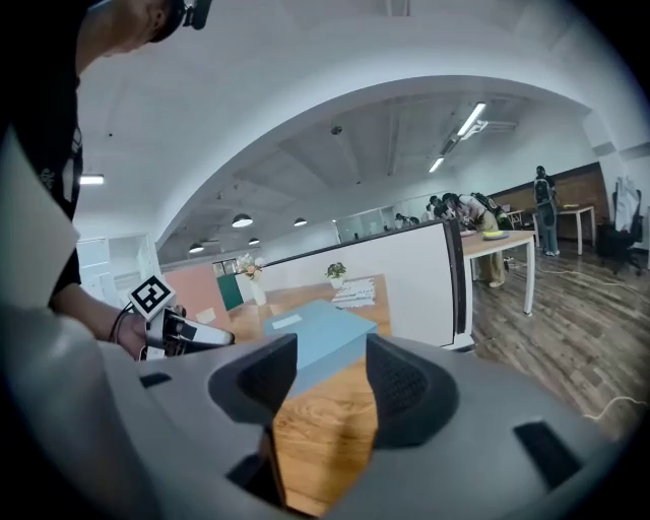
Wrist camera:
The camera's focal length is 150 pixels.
For my depth test, please say which of the surface at (235, 298) and the blue binder seen at (320, 330) is the farther object. -> The surface at (235, 298).
Kindly provide the distance between the blue binder seen at (320, 330) and the surface at (381, 119). -> 4.1 m.
How much distance separates the camera from the surface at (375, 142)? -> 3.5 m.
quick check: the surface at (381, 119) or the surface at (382, 368) closer to cam? -> The surface at (382, 368).
Which one's further back, the surface at (220, 203) or the surface at (378, 274)? -> The surface at (220, 203).
Report the depth value at the surface at (335, 143). -> 3.4 m.
